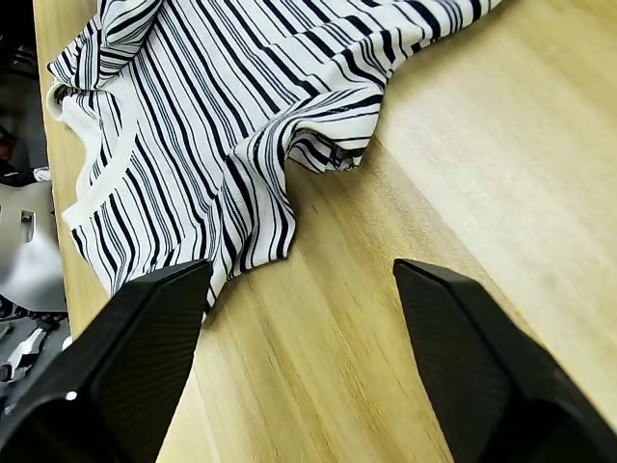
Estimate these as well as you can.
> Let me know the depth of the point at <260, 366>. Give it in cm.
13.5 cm
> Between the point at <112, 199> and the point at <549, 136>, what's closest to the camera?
the point at <549, 136>
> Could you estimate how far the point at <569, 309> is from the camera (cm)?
9.0 cm
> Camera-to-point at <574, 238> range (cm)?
9.3 cm
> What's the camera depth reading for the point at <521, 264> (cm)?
9.8 cm
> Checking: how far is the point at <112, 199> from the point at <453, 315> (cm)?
22.1 cm
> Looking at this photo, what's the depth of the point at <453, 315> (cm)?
6.5 cm
